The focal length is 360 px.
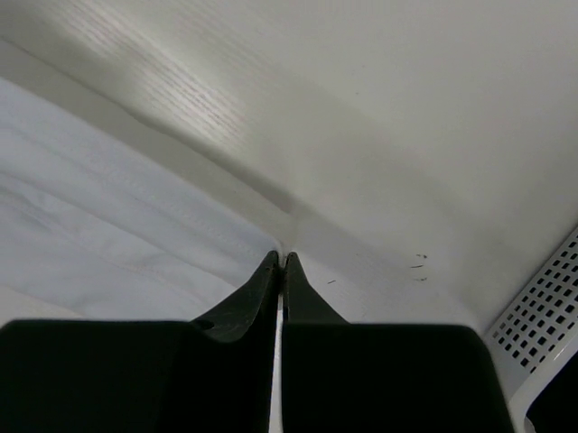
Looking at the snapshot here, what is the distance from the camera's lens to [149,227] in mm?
257

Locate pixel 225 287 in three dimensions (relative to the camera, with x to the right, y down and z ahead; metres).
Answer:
(-0.063, 0.064, 0.309)

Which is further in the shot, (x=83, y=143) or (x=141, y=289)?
(x=141, y=289)

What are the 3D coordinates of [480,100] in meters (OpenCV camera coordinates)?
(0.157, -0.097, 0.301)

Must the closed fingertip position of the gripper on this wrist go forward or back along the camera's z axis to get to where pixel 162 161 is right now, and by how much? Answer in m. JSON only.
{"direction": "forward", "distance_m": 0.094}

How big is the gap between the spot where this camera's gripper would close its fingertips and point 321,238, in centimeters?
16.9

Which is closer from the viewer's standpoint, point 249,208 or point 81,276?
point 249,208

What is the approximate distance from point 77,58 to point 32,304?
214 millimetres

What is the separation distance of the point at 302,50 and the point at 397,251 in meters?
0.191

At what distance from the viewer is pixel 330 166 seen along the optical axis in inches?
11.94

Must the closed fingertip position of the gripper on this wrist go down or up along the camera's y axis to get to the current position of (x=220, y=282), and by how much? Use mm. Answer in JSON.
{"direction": "down", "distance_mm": 41}

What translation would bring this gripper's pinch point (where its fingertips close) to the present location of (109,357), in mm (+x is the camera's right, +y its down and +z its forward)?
(-11, -6, -117)

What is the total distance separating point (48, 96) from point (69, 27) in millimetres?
74

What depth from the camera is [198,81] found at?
28.2 centimetres

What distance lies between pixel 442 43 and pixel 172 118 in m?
0.230

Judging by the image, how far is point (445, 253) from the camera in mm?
327

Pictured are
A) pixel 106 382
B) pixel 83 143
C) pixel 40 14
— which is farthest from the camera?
pixel 40 14

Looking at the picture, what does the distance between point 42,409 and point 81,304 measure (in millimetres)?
335

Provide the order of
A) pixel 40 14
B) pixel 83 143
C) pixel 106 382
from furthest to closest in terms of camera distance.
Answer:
pixel 40 14 → pixel 83 143 → pixel 106 382

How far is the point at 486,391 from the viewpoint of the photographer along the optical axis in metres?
0.030

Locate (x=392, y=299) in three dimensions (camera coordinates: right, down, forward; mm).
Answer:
(89, 80, 332)

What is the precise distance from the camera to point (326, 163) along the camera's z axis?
0.993ft

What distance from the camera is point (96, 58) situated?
274 mm

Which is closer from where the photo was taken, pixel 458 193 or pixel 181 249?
pixel 181 249

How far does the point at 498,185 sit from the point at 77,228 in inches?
14.33

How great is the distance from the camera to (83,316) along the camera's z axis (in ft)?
1.031

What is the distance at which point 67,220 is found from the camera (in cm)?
28.3
